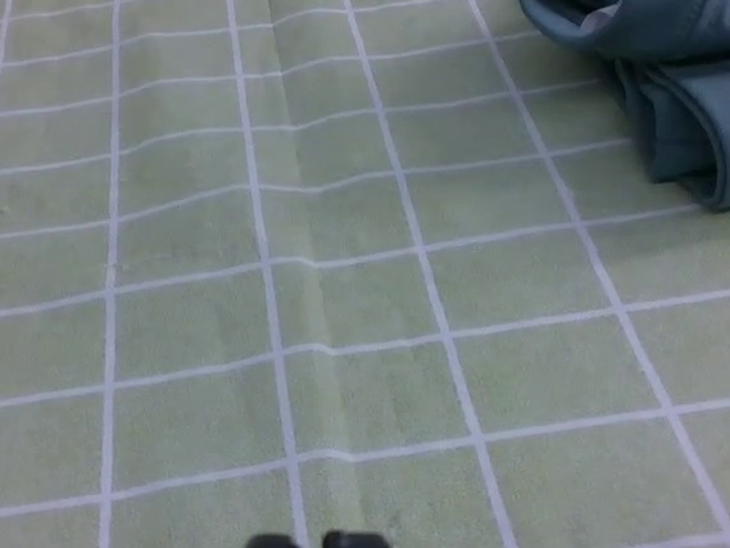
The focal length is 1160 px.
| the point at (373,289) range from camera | 33 centimetres. |
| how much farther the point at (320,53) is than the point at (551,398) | 14 centimetres. |
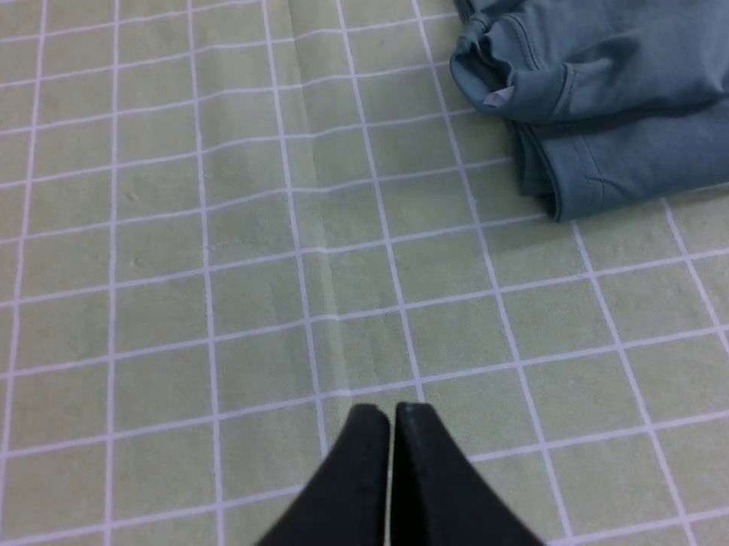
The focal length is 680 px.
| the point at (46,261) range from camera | 36 centimetres. |
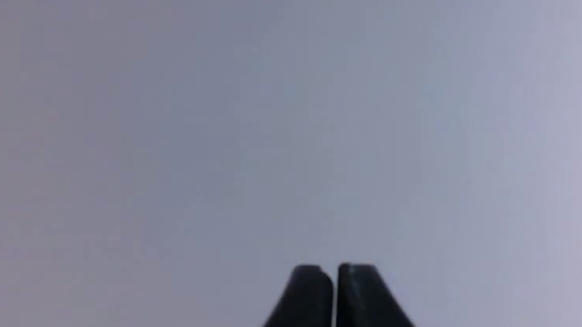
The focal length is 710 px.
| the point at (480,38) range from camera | 34 centimetres. |
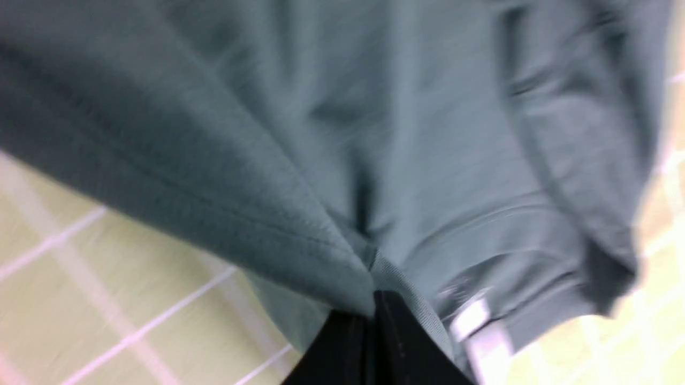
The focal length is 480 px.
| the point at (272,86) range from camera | 18 centimetres. |
